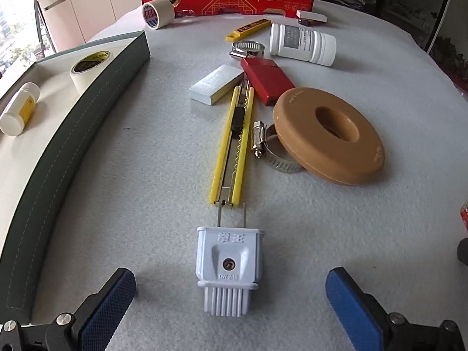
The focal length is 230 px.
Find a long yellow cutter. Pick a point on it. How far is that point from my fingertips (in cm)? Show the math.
Where the fingertips would meet: pixel (229, 264), depth ~ 13.1 cm
Long yellow cutter: pixel (226, 190), depth ~ 12.6 cm
Ahead = object depth - fingertip depth = 12.6 - 13.1 = -0.5 cm
Right of the fingertips ~ -0.2 cm
Down from the fingertips ~ -4.3 cm
Straight-line distance = sqrt(ahead**2 + right**2 + down**2) = sqrt((-0.5)**2 + (-0.2)**2 + (-4.3)**2) = 4.3 cm
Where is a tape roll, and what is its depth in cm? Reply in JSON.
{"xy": [84, 72], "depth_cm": 15.0}
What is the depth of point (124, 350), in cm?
9.3
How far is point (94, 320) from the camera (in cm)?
6.6
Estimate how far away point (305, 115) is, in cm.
12.7
